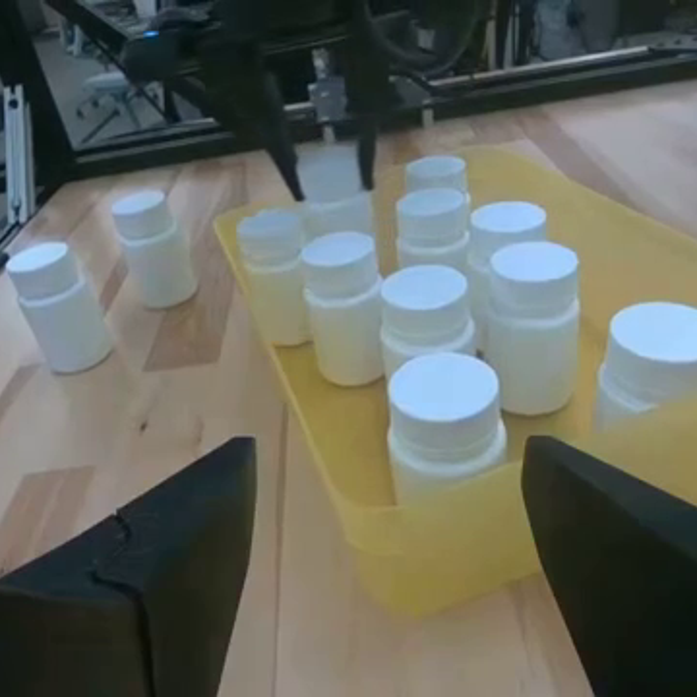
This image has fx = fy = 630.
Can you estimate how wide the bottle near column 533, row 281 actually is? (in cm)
It's about 4 cm across.
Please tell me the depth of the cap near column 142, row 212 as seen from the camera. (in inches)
Around 15 in.
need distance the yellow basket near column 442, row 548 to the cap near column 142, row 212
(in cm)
The distance is about 29 cm.
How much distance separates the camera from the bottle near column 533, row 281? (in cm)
Its depth is about 25 cm.
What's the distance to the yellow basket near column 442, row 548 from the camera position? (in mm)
Depth: 194 mm.
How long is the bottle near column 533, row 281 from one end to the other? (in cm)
Maybe 8 cm.
